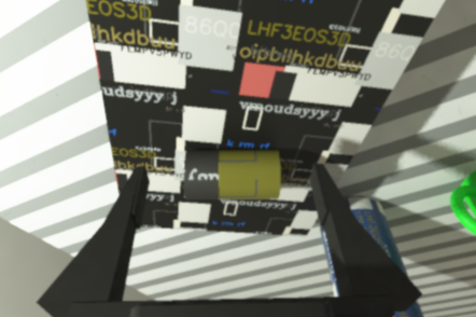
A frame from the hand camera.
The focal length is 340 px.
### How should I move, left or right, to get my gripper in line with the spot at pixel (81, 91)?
left

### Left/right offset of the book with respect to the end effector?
right: 0.4 inches

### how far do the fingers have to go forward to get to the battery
1.5 inches

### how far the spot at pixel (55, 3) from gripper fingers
5.7 inches

